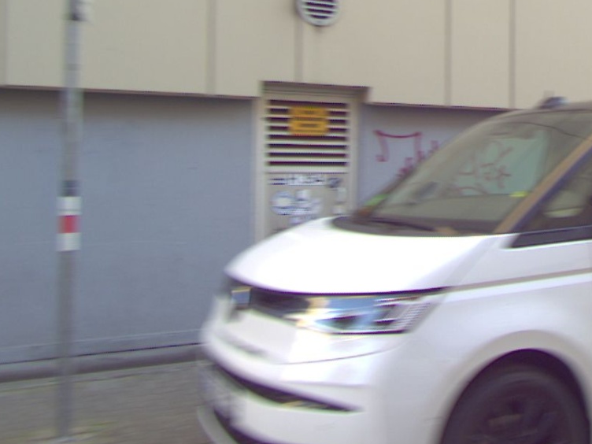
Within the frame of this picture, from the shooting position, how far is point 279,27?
673 cm

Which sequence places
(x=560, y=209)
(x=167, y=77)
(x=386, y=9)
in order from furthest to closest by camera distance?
(x=386, y=9)
(x=167, y=77)
(x=560, y=209)

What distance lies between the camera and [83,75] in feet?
20.9

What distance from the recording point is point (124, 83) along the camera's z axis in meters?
6.43

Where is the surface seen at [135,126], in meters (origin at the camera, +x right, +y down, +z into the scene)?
(-1.25, -0.76, 6.68)

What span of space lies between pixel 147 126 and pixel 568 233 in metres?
4.28

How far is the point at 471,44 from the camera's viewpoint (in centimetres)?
729

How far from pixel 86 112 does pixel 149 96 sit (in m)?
0.48

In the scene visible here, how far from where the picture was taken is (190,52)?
6.64 m

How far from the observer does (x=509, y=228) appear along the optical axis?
310 centimetres

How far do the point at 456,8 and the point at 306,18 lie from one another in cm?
151

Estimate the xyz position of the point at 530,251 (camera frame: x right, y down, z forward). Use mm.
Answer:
(977, 130, 3170)

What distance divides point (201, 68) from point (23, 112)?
132 centimetres

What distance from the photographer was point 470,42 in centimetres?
729

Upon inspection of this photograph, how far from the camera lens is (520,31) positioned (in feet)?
24.4

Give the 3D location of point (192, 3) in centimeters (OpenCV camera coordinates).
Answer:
(-82, -171, 653)

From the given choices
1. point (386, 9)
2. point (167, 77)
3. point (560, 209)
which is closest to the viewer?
point (560, 209)

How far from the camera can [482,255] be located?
307 centimetres

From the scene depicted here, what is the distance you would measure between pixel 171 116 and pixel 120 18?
0.83 metres

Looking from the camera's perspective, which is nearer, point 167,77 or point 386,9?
point 167,77

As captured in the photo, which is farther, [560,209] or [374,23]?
[374,23]

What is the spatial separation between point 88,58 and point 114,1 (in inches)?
18.5

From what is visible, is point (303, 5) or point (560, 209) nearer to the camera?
point (560, 209)
